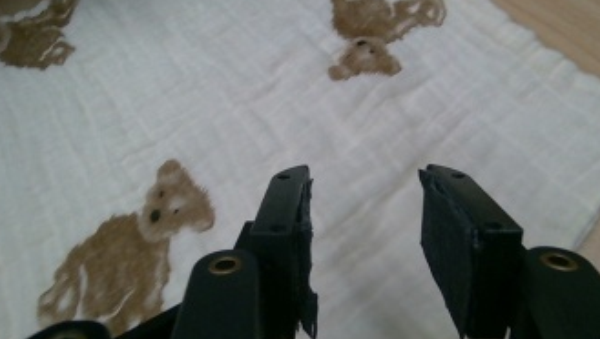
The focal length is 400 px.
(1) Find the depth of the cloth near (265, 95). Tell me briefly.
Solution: It's roughly 195 mm from the lens.
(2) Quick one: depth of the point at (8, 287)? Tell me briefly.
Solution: 166 mm from the camera.
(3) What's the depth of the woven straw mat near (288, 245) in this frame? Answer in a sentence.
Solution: I can't find the woven straw mat in this picture.
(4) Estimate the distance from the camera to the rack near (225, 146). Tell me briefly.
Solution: I don't see a rack.
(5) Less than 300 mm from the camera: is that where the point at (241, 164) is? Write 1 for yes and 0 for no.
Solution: 1
